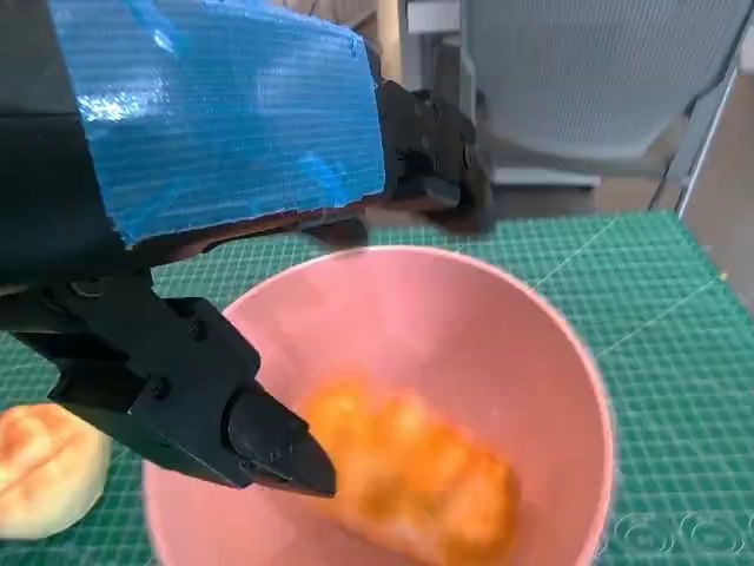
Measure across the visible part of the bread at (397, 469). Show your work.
Real size ≈ 11.1 cm
Opposite edges: (307, 419), (513, 534)
Apparent size = √((513 - 307)² + (534 - 419)²) = 236 px
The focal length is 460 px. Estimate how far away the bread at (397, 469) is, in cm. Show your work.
Depth = focal length · real size / apparent size = 460 · 11.1 / 236 = 21.6 cm
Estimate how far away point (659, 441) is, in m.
0.269
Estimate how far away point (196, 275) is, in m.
0.411
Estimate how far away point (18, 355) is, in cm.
36.3
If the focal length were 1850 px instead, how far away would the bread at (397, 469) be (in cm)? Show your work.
Depth = focal length · real size / apparent size = 1850 · 11.1 / 236 = 87.0 cm
